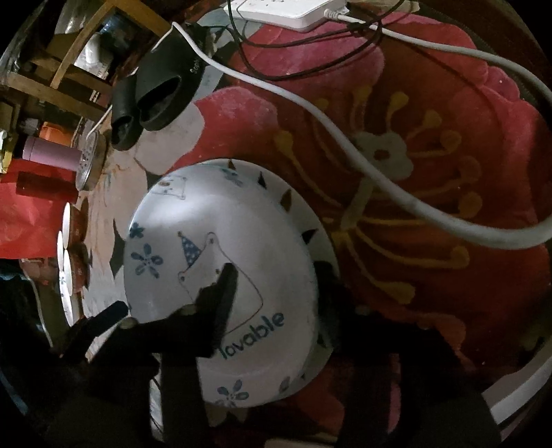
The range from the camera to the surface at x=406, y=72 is 5 in.
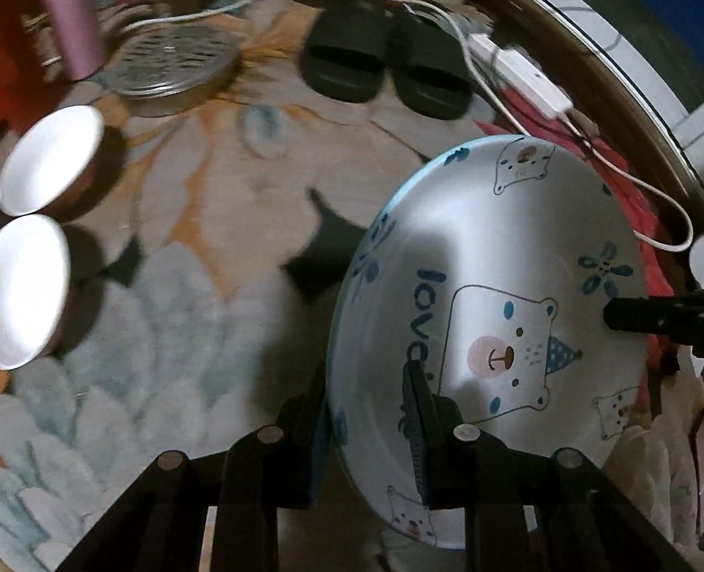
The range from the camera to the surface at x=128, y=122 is 10 in.
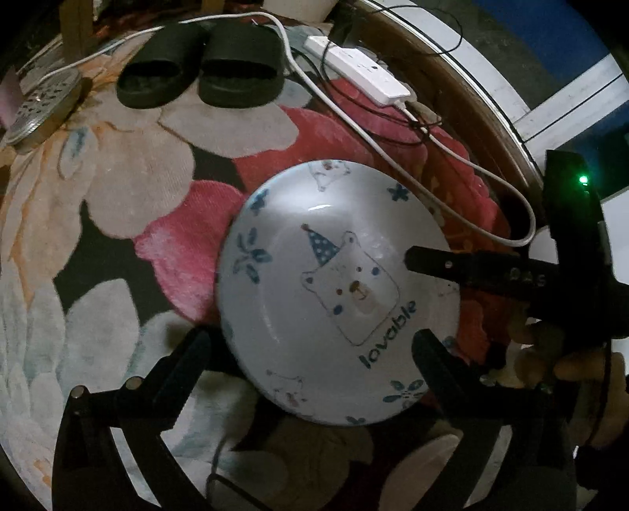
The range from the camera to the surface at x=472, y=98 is 12 in.
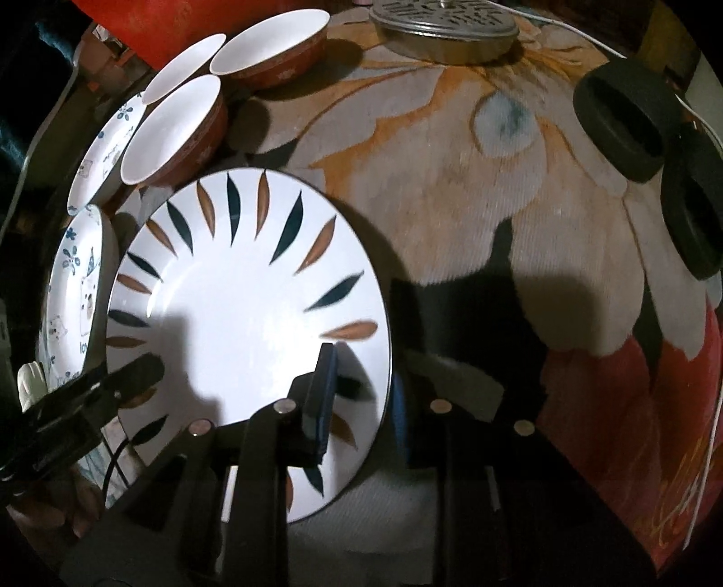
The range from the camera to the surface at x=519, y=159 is 6 in.
